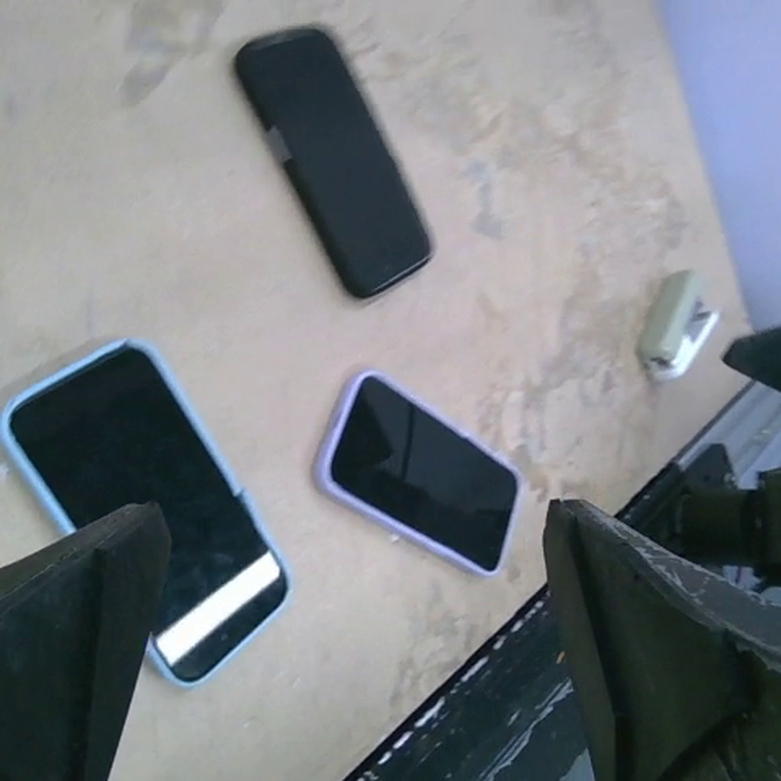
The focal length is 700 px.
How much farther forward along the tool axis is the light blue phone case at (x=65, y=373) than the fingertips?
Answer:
About 0.124 metres
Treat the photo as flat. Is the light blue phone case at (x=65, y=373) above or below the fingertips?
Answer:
Above
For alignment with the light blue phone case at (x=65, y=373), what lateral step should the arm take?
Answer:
0.130 metres left
